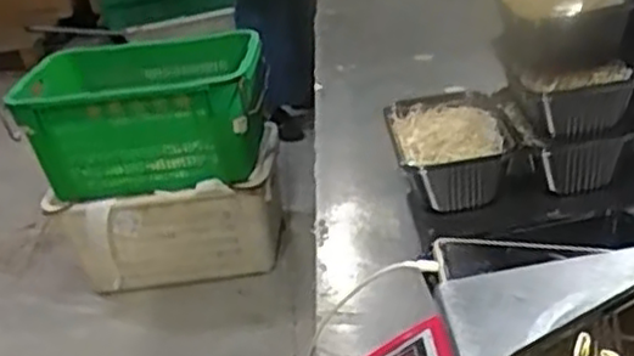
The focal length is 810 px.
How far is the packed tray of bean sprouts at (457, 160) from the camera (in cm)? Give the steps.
Opposite edges: (392, 144), (516, 144)
Actual size ≈ 13.8 cm
Size in the image = 516 - 392 = 124 px
Distance from the camera = focal length * actual size / size in the image = 810 * 13.8 / 124 = 90.1 cm
